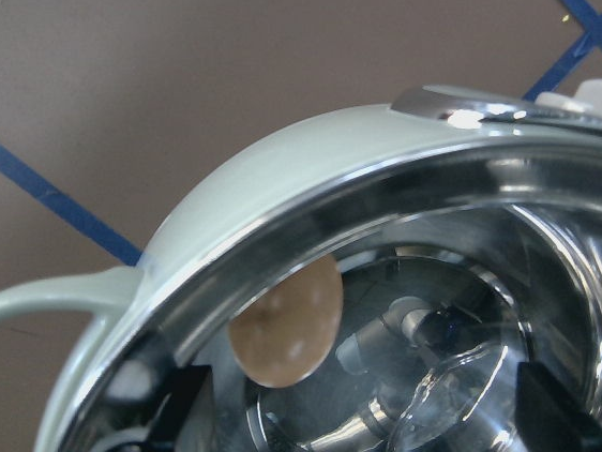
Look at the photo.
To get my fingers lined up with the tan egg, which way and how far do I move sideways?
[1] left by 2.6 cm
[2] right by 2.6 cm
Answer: [1]
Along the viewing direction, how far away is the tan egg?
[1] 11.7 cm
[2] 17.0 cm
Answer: [2]
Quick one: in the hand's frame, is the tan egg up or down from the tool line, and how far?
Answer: Up by 0.8 cm.
